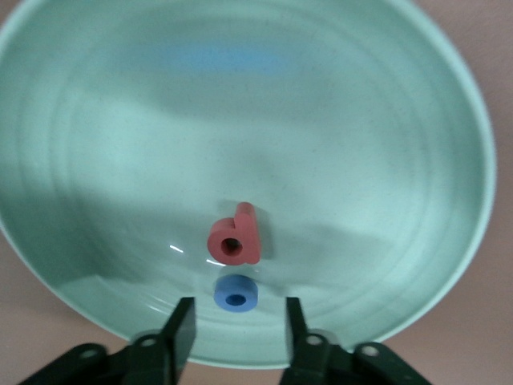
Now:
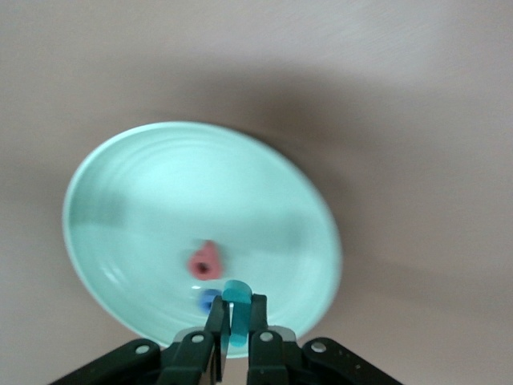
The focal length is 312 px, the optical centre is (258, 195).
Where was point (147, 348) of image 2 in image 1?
on the gripper
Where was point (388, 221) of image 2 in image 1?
out of view
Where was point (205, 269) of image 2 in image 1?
[233, 246]
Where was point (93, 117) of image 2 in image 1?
out of view
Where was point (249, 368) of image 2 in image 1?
on the gripper
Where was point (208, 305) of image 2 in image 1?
[229, 294]
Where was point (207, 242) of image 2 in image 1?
[241, 206]
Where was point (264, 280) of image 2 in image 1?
[322, 265]
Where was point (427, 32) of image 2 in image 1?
out of view
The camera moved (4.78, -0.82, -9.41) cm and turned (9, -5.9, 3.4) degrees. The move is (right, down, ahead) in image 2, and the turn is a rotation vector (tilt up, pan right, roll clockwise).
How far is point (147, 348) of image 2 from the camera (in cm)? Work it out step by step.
In image 1: it moves with the camera, so can't triangulate
Depth ~ 10.8 cm
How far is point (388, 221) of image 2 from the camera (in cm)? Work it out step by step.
In image 1: out of view, so can't triangulate
Depth ~ 21.7 cm
